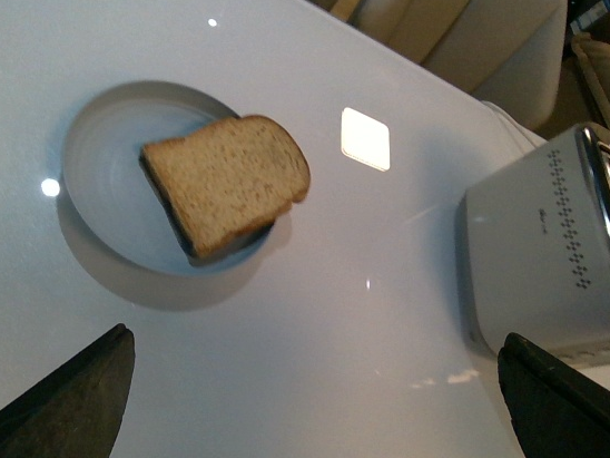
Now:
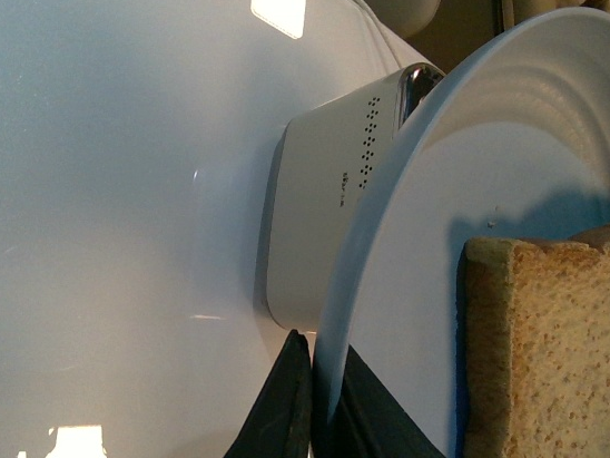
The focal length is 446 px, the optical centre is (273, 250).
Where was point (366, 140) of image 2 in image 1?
[556, 181]
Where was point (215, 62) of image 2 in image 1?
[402, 152]
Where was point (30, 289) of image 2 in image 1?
[309, 308]
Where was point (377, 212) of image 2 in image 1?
moved
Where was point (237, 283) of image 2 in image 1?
[448, 319]
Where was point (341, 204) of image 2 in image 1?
[543, 233]
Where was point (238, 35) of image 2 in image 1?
[414, 132]
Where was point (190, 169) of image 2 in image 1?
[399, 227]
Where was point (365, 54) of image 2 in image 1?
[505, 143]
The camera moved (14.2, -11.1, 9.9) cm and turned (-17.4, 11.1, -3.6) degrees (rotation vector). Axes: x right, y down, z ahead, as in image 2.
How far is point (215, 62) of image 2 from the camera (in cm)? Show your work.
In image 1: (402, 152)
Lens distortion: small
Corrected for the turn = (402, 152) rotated by (17.4, -11.1, 3.6) degrees = (332, 9)
Shift in x = 332 - 215 = 117 px
Pixels from centre = 332 - 273 = 59 px
Depth = (focal length * move right - pixels from centre * move ahead) / shift = (446 * 14.2 - 59 * 9.9) / 117 = (6333.2 - 584.1) / 117 = 5749.1 / 117 = 49.1 cm
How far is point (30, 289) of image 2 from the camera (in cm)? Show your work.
In image 1: (309, 308)
Lens distortion: small
Corrected for the turn = (309, 308) rotated by (17.4, -11.1, 3.6) degrees = (222, 170)
Shift in x = 222 - 30 = 192 px
Pixels from centre = 222 - 273 = -51 px
Depth = (focal length * move right - pixels from centre * move ahead) / shift = (446 * 14.2 - (-51) * 9.9) / 192 = (6333.2 - (-504.9)) / 192 = 6838.1 / 192 = 35.6 cm
